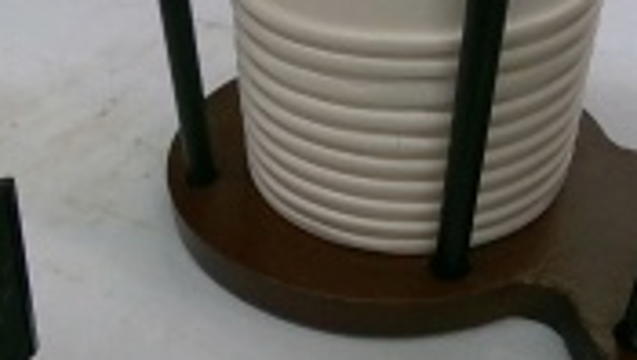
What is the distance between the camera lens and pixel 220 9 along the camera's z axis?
0.951 ft

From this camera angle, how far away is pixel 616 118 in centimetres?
22.3

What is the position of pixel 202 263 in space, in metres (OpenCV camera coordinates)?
(-0.026, 0.019, 0.177)

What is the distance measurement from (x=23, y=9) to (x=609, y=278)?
23.4 cm

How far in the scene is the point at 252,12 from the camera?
0.500 ft

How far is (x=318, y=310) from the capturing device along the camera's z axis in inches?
6.30

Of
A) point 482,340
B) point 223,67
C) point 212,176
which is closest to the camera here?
point 482,340

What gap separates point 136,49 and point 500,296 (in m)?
0.160

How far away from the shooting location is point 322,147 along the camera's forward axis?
156 mm

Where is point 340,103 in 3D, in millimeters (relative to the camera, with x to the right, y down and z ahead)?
(4, -14, 148)

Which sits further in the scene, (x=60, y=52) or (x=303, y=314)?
(x=60, y=52)

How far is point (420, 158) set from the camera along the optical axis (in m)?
0.151

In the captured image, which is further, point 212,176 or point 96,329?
point 212,176

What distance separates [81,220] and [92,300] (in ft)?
0.096

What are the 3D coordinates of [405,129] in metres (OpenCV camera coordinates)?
(0.016, -0.009, 0.147)

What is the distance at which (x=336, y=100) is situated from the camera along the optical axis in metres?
0.148

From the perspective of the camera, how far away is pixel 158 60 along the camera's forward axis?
0.261m

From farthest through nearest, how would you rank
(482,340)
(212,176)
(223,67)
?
(223,67) > (212,176) > (482,340)

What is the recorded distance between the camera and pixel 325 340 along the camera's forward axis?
0.530 feet

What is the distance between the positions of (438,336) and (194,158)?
6.9cm

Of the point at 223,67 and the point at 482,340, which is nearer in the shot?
the point at 482,340

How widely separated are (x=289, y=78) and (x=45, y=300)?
0.076 meters

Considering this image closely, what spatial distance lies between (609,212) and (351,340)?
6.3 cm
